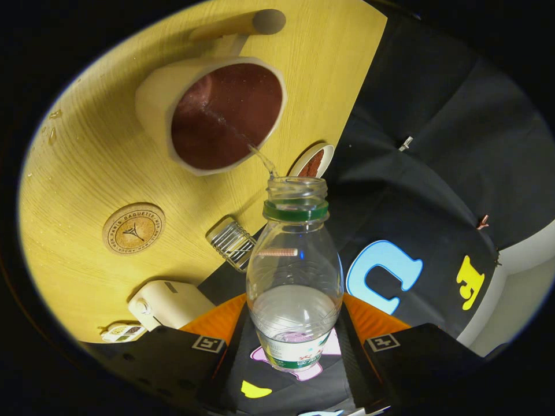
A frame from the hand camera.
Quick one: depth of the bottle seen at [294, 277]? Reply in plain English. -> Around 0.09 metres.
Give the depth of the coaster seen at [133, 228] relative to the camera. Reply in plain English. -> Depth: 0.20 metres.
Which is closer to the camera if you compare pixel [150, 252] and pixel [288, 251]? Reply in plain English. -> Pixel [288, 251] is nearer the lens.
